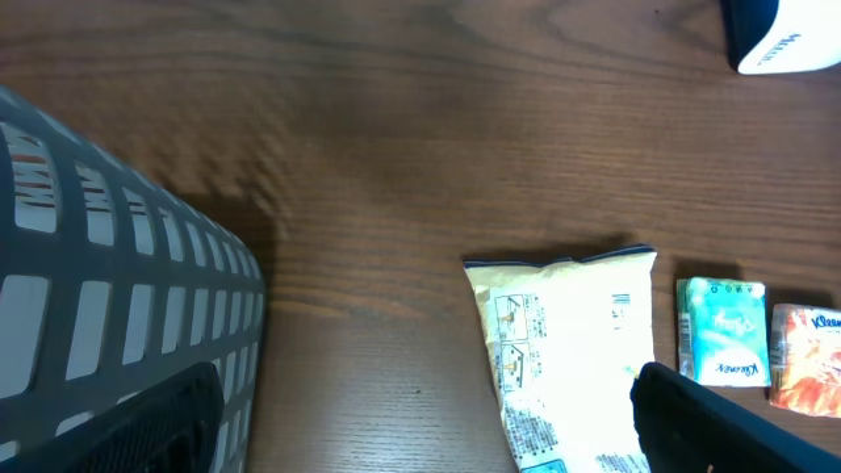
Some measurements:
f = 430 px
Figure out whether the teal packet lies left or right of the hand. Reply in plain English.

The teal packet? right.

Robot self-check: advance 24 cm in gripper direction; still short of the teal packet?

Nope.

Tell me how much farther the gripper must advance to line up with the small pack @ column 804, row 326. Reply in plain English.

16.7 cm.

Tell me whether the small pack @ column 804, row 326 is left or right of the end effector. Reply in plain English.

Should be right.

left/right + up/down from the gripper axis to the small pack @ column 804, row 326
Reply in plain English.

Move 26.6 cm to the right and 11.3 cm down.

